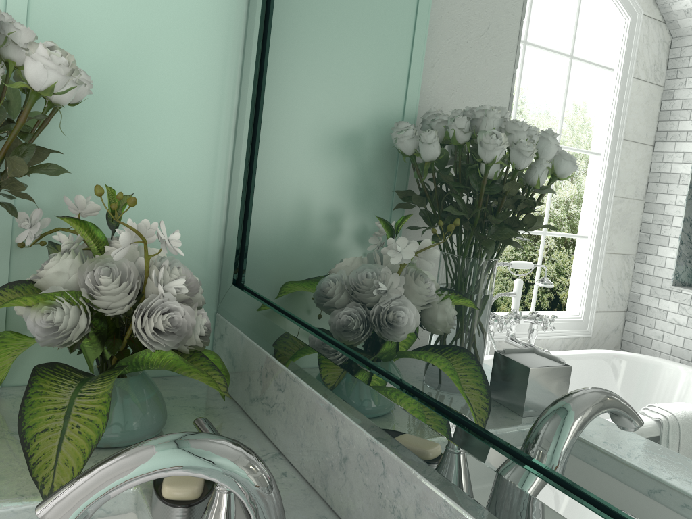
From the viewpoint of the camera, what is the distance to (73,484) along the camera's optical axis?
0.48m

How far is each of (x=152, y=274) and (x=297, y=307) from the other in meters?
0.23

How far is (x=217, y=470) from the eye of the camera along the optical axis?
0.51 metres

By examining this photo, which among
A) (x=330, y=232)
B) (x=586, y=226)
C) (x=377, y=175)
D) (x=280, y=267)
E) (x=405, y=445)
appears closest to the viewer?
(x=586, y=226)

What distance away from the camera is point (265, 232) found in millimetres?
1084

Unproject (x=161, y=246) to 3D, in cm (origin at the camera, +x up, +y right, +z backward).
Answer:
(-2, -26, -86)

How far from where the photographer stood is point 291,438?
0.91 metres

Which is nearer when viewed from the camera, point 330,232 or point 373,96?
point 373,96

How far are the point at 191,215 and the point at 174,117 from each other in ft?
0.63

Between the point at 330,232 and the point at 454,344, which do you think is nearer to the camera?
the point at 454,344

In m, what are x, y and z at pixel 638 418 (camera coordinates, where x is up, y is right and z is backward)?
(-0.14, 0.22, -0.45)

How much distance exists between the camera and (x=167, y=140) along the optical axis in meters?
1.16

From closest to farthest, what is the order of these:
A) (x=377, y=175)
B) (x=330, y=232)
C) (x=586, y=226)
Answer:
(x=586, y=226) → (x=377, y=175) → (x=330, y=232)

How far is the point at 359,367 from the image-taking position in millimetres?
761

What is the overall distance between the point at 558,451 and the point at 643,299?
153 millimetres

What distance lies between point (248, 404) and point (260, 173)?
42 cm

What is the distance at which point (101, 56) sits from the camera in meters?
1.08

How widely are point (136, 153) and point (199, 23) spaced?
28 cm

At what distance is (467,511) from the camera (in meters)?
0.58

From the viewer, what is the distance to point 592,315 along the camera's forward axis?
0.49 metres

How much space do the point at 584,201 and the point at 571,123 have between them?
2.8 inches

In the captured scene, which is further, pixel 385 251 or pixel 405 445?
pixel 385 251

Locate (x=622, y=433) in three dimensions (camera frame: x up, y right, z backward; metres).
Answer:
(-0.15, 0.21, -0.46)
